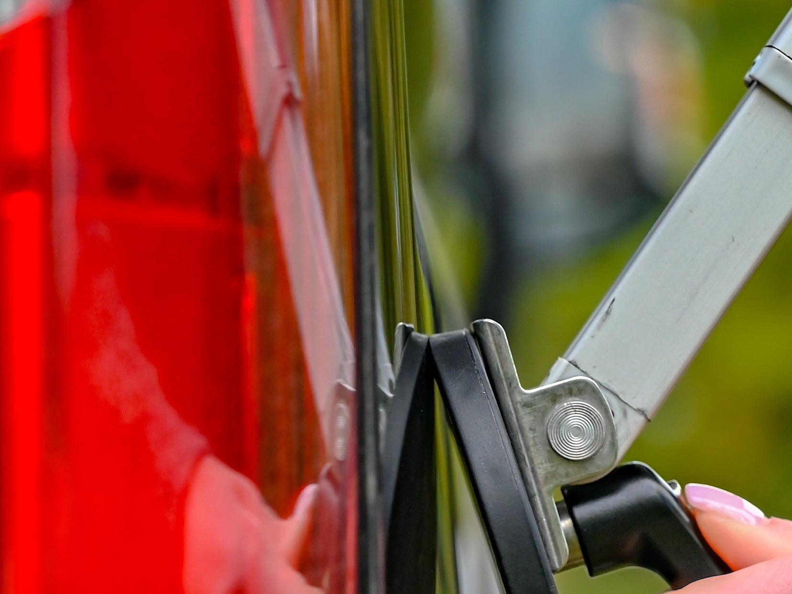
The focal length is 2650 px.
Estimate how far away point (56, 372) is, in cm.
49.8
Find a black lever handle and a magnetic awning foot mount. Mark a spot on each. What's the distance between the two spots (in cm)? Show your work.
Black lever handle: at (639, 528), depth ≈ 60.2 cm
Magnetic awning foot mount: at (527, 514), depth ≈ 57.4 cm
Offset in the image plane ≈ 2.6 cm
Depth offset = 60.2 − 57.4 = 2.8 cm
Straight-line distance = √(offset in the image plane² + depth offset²) = √(2.6² + 2.8²) = 3.8 cm
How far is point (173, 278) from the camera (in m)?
0.507
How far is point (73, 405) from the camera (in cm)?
50.0
